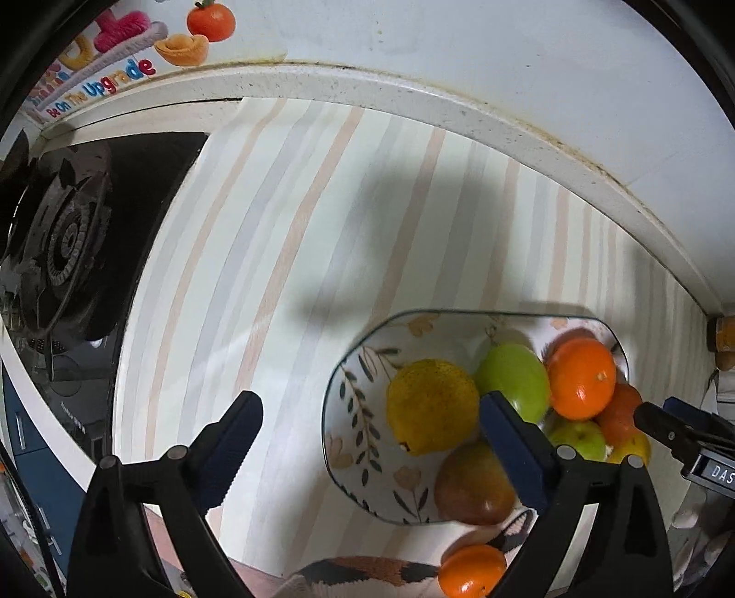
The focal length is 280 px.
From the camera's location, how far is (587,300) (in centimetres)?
21.5

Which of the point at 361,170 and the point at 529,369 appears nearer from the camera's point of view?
the point at 529,369

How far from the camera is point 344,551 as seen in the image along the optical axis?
0.605 ft

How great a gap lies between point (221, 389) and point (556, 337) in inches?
10.77

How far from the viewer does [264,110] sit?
8.88 inches

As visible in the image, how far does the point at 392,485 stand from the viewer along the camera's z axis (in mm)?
181

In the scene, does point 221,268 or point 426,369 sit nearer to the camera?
point 426,369

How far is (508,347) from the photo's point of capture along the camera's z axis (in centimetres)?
16.6

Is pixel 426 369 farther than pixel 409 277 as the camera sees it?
No

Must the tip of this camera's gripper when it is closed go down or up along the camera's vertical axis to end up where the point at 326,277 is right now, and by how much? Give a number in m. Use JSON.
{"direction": "up", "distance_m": 0.061}

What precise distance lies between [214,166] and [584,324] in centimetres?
36.4

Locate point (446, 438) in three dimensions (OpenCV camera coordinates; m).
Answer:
(0.043, 0.070, 0.143)

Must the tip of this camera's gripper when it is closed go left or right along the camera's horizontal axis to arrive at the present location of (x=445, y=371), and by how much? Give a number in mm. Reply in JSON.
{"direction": "right", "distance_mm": 43}

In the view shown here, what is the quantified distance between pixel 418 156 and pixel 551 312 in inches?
7.22

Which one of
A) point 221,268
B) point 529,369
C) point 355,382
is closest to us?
point 529,369

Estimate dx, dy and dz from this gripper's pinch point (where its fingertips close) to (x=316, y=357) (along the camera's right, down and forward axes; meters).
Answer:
(-0.039, -0.002, 0.073)

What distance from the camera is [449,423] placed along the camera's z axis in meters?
0.142

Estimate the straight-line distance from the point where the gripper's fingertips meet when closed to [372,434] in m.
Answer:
0.078

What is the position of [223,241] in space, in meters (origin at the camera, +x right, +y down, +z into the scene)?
(-0.123, -0.060, 0.210)

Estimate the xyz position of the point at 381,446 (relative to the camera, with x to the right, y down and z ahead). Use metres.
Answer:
(0.008, 0.097, 0.188)

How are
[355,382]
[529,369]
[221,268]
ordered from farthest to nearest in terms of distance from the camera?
[221,268]
[355,382]
[529,369]

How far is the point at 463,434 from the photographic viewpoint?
148 millimetres

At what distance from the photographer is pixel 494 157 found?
0.226 metres

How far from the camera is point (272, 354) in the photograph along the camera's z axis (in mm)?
202

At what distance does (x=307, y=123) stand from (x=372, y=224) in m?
0.131

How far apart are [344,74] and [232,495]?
39.0cm

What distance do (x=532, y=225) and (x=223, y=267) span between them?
0.274 meters
